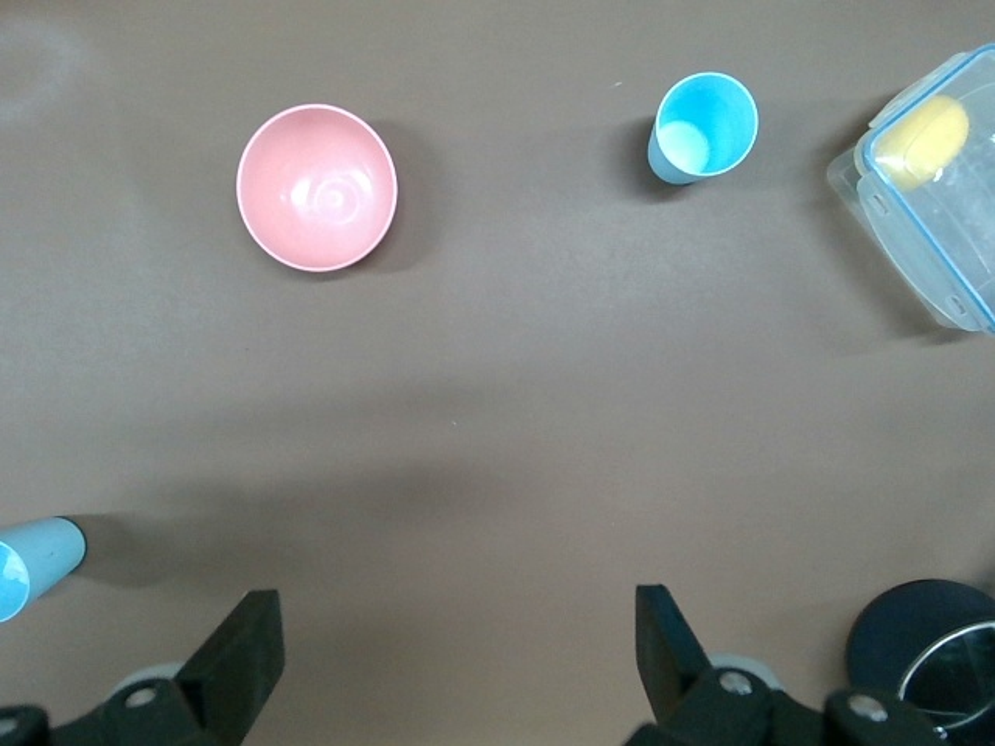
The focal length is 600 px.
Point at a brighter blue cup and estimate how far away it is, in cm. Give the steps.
Position in the image: (706, 123)
Endpoints: (686, 78), (715, 175)
Size in the image = √((715 - 686)² + (175 - 78)²) = 101 px
Physical size ≈ 8.3 cm
Depth = focal length · physical size / size in the image = 600 · 8.3 / 101 = 49.3 cm
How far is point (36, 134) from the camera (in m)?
0.553
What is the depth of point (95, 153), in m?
0.552
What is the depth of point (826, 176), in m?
0.527
